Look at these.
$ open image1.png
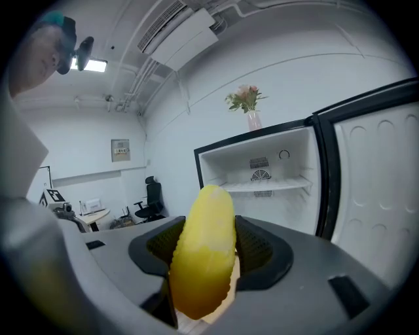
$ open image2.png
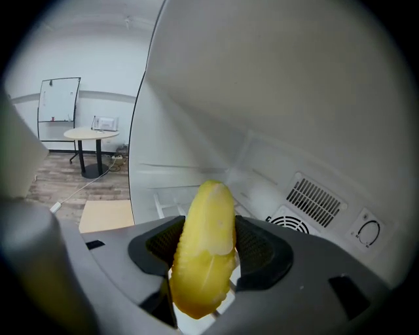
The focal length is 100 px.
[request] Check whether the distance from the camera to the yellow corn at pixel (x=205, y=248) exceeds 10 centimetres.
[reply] Nope
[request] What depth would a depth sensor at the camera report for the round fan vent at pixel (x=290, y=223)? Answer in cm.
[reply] 12.8
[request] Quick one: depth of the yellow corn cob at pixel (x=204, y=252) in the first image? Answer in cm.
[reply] 5.9
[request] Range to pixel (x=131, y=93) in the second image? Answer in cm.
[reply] 151.5
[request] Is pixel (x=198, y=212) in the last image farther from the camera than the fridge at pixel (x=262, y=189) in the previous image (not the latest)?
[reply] Nope
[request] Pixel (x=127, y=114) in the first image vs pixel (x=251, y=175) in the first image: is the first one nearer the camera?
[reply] Nope
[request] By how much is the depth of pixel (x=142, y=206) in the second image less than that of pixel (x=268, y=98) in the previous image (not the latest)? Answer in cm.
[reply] 65.0
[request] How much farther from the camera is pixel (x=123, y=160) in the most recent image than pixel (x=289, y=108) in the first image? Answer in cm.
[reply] 107.8
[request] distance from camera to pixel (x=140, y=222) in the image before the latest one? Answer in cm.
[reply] 203.0
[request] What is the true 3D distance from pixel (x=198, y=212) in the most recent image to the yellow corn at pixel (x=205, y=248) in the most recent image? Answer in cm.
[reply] 3.2
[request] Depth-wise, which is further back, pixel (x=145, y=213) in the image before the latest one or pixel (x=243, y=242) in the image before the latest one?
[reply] pixel (x=145, y=213) in the image before the latest one
